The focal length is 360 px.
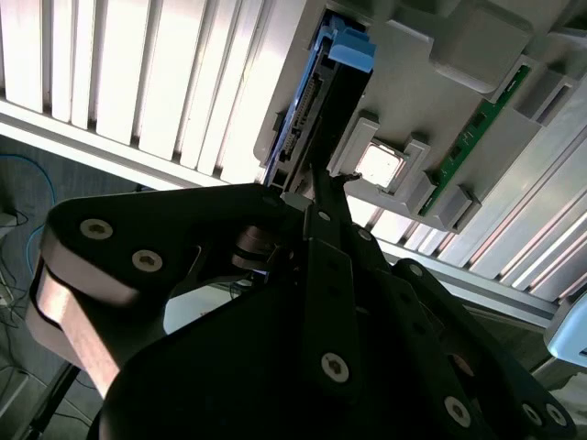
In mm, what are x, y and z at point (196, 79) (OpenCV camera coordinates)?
(-79, -114, 297)

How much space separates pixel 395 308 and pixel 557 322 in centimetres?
40.6

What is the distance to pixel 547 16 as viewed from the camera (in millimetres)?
249

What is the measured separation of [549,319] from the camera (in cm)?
41.3

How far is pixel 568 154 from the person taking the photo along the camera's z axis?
30.8 cm

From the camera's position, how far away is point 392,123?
29.7cm

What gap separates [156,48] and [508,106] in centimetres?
28.3

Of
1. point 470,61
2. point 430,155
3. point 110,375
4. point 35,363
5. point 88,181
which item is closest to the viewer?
point 110,375

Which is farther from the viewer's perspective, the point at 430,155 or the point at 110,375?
the point at 430,155

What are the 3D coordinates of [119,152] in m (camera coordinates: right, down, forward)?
(-0.163, -0.062, 0.340)

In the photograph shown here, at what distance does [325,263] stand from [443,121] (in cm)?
24.8

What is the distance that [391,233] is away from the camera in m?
0.367

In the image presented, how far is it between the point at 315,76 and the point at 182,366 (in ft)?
0.395

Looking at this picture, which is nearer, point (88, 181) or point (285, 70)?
point (285, 70)

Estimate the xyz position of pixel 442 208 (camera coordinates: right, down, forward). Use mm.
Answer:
(139, -9, 335)

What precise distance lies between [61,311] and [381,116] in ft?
0.885

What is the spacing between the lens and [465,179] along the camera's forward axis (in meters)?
0.321

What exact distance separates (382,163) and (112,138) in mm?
245

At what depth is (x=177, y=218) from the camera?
92mm

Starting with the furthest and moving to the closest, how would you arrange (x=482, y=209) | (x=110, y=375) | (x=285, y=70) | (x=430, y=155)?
(x=482, y=209) > (x=430, y=155) > (x=285, y=70) > (x=110, y=375)

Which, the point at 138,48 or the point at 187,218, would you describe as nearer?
the point at 187,218

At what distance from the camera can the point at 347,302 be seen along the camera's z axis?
0.083 metres

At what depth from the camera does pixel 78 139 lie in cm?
33.6
